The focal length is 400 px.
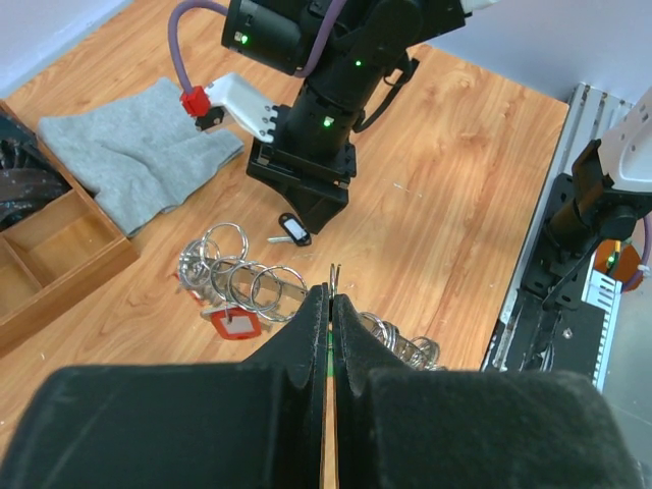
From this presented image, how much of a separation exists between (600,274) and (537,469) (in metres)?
0.58

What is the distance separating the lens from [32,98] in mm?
541

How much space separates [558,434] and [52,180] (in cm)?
51.7

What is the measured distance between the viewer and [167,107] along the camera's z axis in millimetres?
530

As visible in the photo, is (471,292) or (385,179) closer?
(471,292)

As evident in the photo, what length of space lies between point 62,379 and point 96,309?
18.07 inches

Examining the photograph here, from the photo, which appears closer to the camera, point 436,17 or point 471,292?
point 436,17

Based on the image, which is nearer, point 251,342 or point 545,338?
point 251,342

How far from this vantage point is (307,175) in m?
0.37

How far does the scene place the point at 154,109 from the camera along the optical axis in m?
0.53

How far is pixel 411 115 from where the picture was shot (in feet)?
1.94

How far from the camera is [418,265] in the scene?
0.49 m

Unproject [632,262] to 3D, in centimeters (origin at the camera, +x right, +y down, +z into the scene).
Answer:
(39.0, 1.8, 51.2)

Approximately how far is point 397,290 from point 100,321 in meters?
0.33

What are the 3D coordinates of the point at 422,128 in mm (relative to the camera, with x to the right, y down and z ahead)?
(132, -175, 583)

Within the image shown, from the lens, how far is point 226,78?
1.133 ft

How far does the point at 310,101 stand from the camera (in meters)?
0.32

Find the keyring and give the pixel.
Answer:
[249, 286]

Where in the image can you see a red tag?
(232,323)
